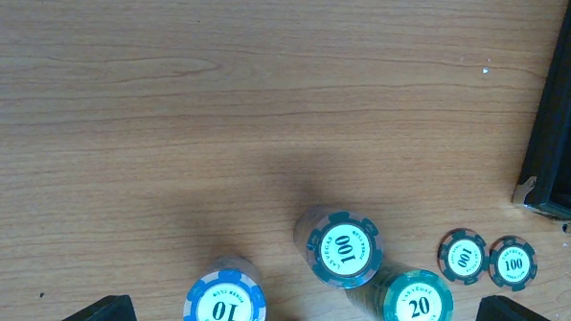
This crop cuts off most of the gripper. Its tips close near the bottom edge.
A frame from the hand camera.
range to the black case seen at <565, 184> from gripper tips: 27cm.
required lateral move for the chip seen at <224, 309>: Left.
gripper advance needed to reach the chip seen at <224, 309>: 7cm.
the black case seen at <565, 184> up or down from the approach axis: Down.
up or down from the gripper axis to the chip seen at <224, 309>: Down.
